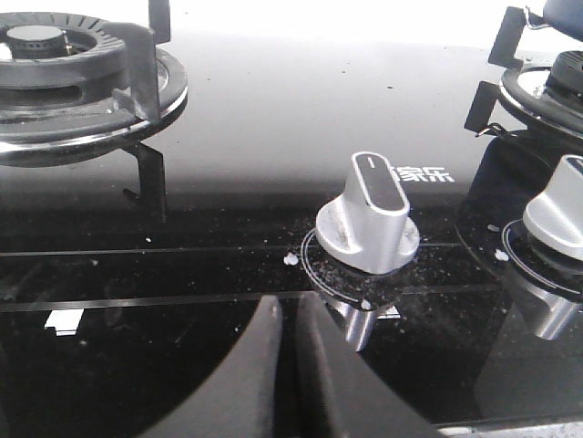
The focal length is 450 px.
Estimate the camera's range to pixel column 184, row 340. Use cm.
about 15.3 centimetres

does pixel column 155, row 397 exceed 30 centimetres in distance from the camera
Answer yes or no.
no

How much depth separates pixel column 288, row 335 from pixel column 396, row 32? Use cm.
about 38.7 centimetres

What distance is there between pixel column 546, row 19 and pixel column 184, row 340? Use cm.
about 35.2 centimetres

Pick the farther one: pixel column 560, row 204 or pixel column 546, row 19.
pixel column 546, row 19

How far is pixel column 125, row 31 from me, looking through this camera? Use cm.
about 23.5 centimetres

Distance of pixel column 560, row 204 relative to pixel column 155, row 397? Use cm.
about 18.2 centimetres

